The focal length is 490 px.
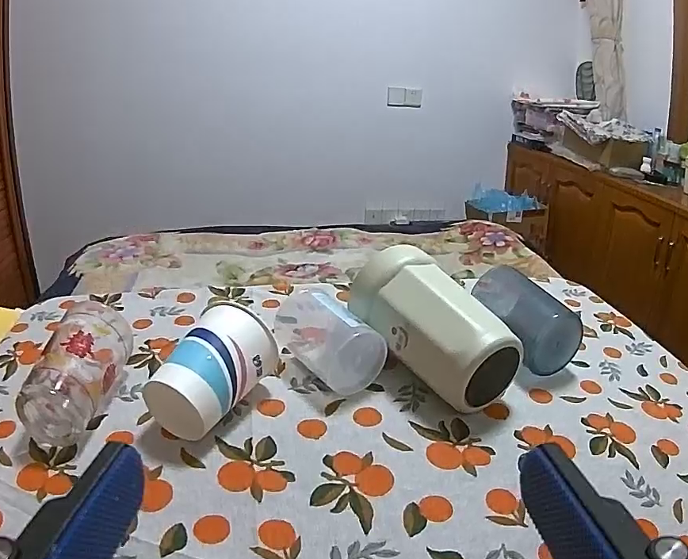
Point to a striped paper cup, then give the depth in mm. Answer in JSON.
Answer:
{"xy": [212, 371], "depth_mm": 300}

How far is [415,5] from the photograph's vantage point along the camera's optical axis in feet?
6.749

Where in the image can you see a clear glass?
(72, 373)

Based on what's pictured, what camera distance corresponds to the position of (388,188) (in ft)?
7.876

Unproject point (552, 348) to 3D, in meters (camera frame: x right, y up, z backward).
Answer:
(0.176, -0.056, -0.381)

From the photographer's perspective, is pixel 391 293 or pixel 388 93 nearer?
pixel 391 293

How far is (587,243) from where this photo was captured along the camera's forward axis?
1830mm

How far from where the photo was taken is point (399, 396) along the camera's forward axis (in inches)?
14.40

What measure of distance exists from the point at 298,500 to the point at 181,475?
76 millimetres

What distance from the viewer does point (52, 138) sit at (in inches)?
76.82

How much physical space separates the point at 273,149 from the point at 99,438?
205.9 cm

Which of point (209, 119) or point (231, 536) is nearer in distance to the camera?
point (231, 536)

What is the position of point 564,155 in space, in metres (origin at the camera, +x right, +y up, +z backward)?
(0.974, 0.562, -1.953)

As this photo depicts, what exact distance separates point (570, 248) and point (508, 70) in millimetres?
1008

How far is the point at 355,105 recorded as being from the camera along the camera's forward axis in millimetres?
2207

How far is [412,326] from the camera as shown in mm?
354

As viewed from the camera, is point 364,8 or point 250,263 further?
point 364,8

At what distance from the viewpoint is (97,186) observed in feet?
6.880

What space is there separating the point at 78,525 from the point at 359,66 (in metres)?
2.317
